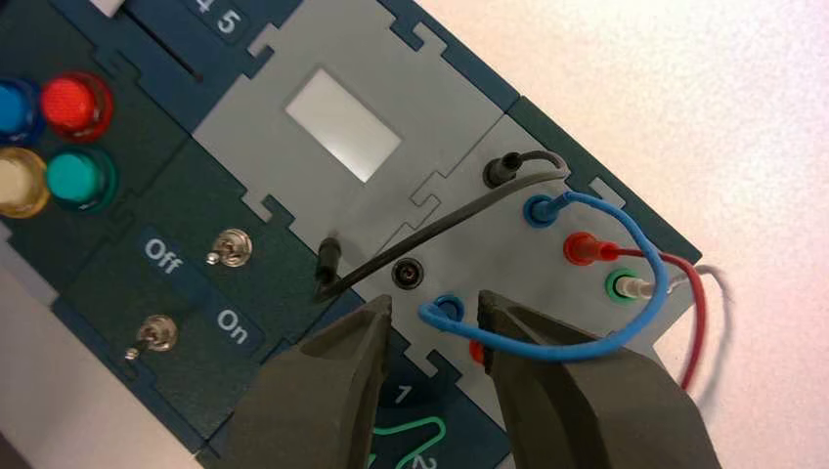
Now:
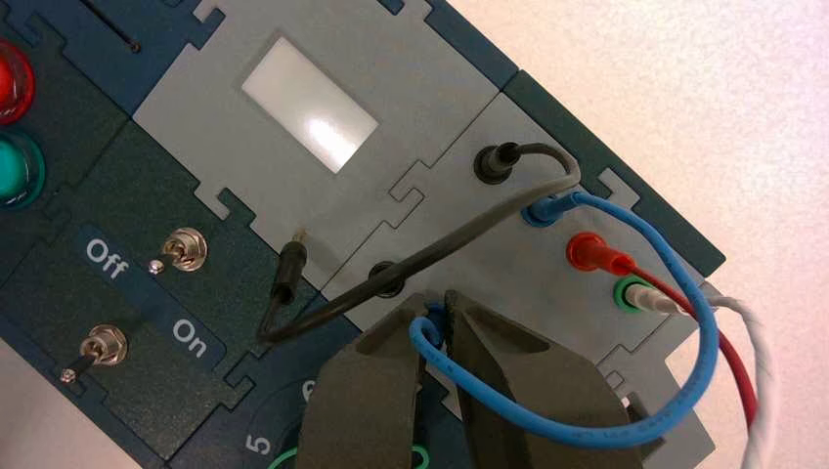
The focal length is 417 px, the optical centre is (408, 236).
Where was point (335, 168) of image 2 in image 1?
[364, 178]
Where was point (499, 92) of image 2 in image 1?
[503, 114]
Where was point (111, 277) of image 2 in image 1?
[166, 273]
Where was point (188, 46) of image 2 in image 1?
[241, 76]
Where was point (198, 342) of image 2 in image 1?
[240, 330]
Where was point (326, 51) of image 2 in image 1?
[358, 80]
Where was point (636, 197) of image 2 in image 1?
[623, 202]
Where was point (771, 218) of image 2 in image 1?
[753, 229]
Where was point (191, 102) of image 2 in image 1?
[242, 122]
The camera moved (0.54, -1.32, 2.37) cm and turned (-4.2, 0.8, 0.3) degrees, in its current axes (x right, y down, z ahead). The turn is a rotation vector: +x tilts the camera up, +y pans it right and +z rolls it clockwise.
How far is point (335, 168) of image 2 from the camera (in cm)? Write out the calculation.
In image 1: (364, 178)
Lens distortion: small
With the camera's turn undone = (364, 178) rotated by (4.2, -0.8, -0.3) degrees = (357, 147)
Parallax in x = 357 − 335 = 22 px
Pixels from centre = 357 − 408 = -51 px
Depth = (focal length × move right − pixels from centre × move ahead) / parallax = (417 × 0.54 − (-51) × 2.37) / 22 = (225.18 − (-120.87)) / 22 = 346.05 / 22 = 15.7 cm
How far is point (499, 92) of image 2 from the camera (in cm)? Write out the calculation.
In image 1: (503, 114)
Lens distortion: small
With the camera's turn undone = (503, 114) rotated by (4.2, -0.8, -0.3) degrees = (498, 80)
Parallax in y = 80 − 92 = -12 px
Pixels from centre = 80 − 236 = -156 px
Depth = (focal length × move down − pixels from centre × move ahead) / parallax = (417 × (-1.32) − (-156) × 2.37) / (-12) = (-550.44 − (-369.72)) / (-12) = -180.72 / (-12) = 15.1 cm
